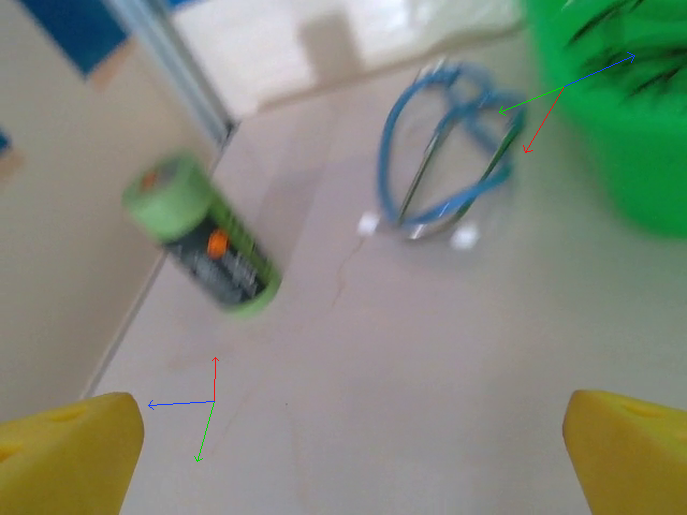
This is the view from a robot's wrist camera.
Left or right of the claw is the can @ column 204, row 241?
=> left
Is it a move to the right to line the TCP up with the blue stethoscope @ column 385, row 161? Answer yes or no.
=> yes
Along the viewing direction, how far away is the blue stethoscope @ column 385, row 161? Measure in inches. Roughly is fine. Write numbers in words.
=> fourteen inches
